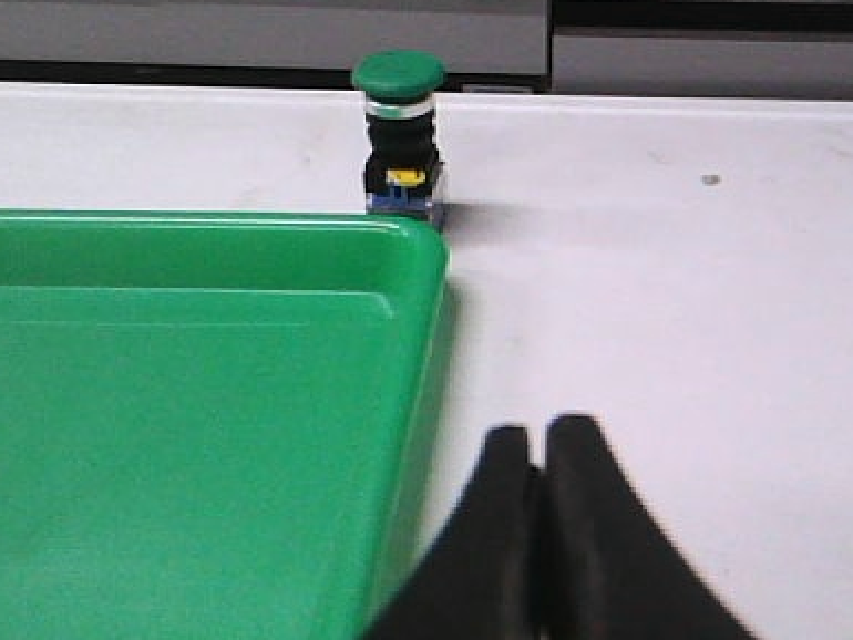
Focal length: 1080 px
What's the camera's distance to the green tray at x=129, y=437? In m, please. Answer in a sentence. I'd estimate 0.368 m.
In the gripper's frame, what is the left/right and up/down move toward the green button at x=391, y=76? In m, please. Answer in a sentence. Go 0.059 m to the left and 0.032 m down.
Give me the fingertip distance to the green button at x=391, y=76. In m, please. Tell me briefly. approx 0.336 m
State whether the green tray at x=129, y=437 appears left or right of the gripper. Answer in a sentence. I'm going with left.
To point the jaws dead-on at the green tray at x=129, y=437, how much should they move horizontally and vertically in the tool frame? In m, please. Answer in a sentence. In the gripper's frame, pointing the fingers straight at the green tray at x=129, y=437 calls for a shift of 0.139 m to the left and 0.130 m down.
